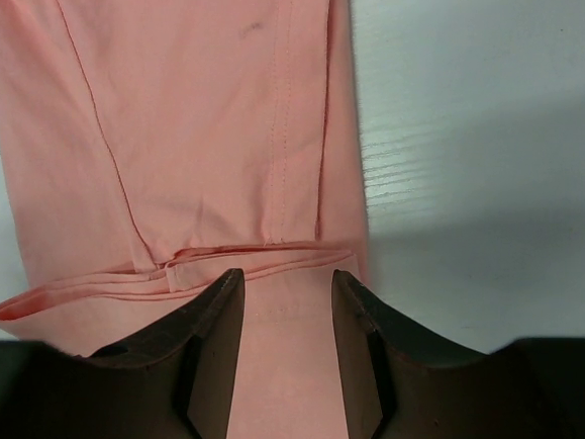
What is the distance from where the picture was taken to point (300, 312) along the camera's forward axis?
201mm

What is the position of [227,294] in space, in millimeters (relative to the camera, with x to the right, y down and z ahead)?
(-18, 21, 112)

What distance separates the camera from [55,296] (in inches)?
9.65

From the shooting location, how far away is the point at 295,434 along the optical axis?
0.21m

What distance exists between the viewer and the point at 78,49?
223 mm

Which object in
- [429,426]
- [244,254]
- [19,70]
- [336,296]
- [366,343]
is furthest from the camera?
[19,70]

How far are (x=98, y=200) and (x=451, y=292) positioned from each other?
0.20m

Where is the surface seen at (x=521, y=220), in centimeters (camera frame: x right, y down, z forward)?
(9.7, 0.0, 16.9)

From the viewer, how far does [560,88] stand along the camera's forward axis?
15.9 cm

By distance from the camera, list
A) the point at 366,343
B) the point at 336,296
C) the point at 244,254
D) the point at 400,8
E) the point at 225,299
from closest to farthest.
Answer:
the point at 366,343 < the point at 225,299 < the point at 336,296 < the point at 400,8 < the point at 244,254

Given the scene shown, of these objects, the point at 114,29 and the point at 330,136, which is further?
the point at 114,29

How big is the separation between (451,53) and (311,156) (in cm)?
7.4

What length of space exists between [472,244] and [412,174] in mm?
40

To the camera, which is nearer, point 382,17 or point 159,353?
point 159,353

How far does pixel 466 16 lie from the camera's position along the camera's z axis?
168 millimetres

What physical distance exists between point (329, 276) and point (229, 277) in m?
0.07

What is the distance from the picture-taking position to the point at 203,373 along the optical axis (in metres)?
0.08

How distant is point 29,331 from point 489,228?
277mm

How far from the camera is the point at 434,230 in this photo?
18.1cm

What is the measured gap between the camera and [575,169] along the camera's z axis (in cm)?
16.1

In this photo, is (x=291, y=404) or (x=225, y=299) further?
(x=291, y=404)

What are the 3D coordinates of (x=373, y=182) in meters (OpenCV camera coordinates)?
(0.038, -0.017, 0.187)
